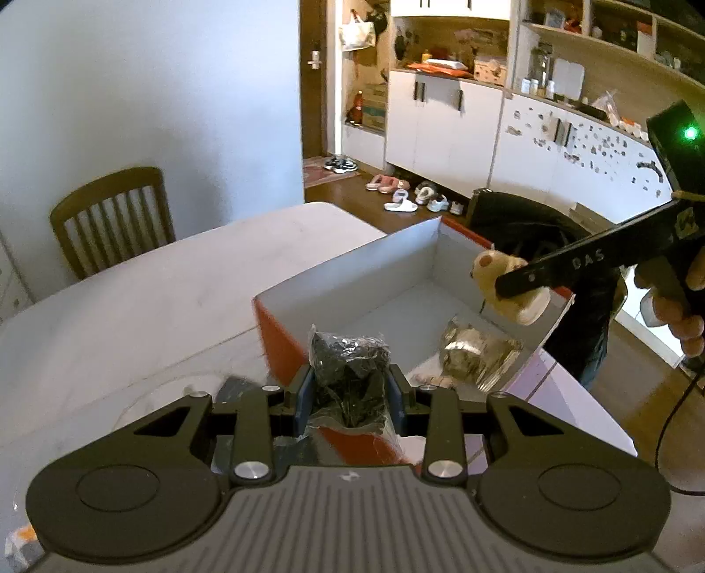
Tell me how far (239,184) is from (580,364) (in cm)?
128.6

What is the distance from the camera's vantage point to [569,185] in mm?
1449

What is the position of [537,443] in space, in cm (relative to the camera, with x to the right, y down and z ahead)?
(4.4, 3.5, 6.2)

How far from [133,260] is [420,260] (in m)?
0.513

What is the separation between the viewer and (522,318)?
8.86 inches

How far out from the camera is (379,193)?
2.529 meters

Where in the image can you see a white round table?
(154, 300)

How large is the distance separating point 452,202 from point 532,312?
224.3 centimetres

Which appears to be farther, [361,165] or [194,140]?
[361,165]

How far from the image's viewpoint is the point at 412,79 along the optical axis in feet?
6.499

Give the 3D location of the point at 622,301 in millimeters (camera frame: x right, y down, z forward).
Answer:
(540, 15, 487)

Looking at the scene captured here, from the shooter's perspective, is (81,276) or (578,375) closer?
(578,375)

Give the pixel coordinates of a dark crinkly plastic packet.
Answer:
(348,366)

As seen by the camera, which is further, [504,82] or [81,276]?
[504,82]

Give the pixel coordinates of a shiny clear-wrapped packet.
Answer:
(476,353)

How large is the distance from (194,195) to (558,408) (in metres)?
1.279

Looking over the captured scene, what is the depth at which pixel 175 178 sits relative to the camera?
1.043 m

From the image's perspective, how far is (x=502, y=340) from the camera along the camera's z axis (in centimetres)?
34.8

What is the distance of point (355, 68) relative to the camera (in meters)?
2.541

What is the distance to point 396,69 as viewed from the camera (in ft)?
6.694
